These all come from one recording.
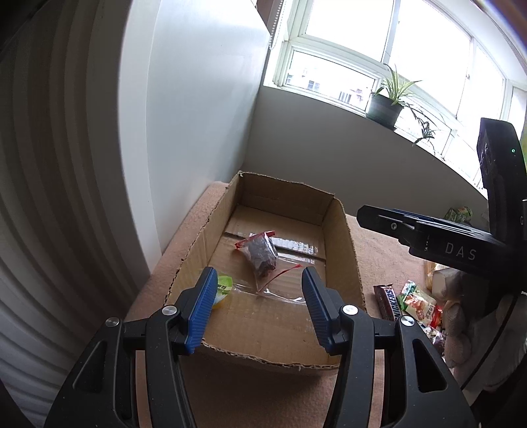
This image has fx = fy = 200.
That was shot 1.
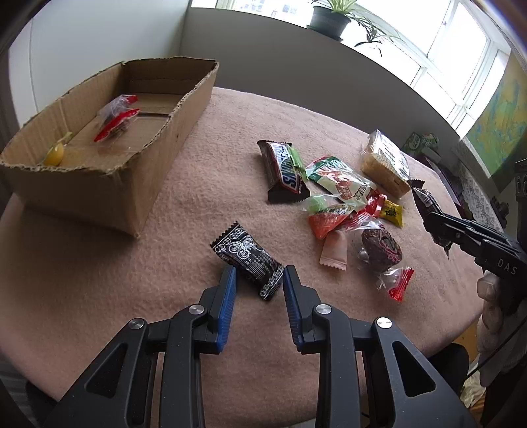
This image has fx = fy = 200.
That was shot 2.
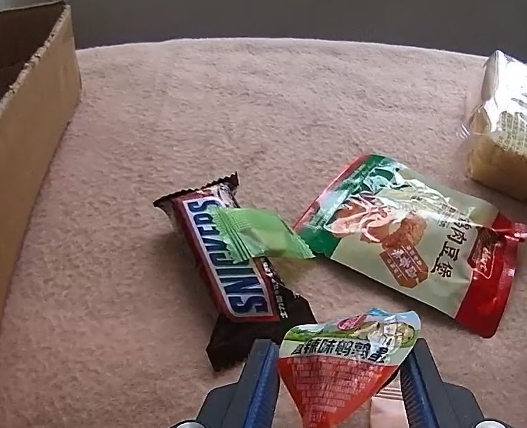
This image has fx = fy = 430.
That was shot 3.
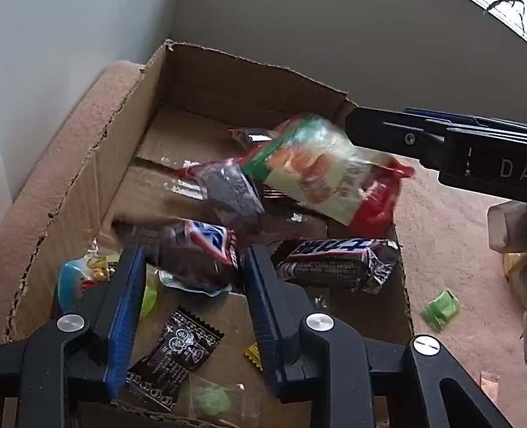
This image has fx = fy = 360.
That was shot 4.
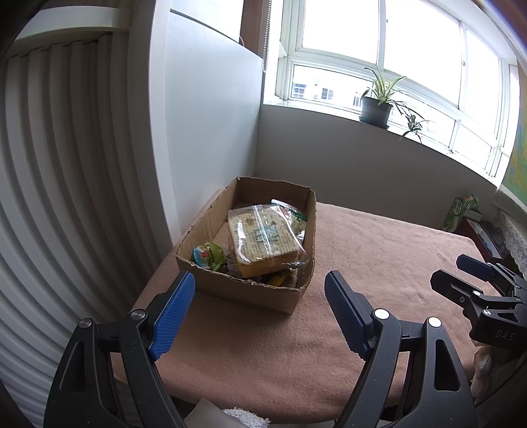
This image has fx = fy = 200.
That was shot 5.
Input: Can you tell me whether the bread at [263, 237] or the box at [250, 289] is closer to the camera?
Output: the box
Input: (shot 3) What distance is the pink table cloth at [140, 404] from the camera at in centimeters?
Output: 13.1 centimeters
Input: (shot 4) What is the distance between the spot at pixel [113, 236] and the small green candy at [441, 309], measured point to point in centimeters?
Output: 24.6 centimeters
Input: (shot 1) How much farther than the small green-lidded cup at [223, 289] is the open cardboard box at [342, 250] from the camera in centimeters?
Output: 4.9 centimeters
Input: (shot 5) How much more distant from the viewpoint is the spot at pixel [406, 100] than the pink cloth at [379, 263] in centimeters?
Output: 74.7 centimeters
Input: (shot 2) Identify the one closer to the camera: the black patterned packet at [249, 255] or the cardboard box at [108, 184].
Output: the cardboard box
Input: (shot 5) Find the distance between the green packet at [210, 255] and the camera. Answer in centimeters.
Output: 28.7 centimeters
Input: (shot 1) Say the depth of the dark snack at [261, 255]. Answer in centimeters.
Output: 23.4 centimeters
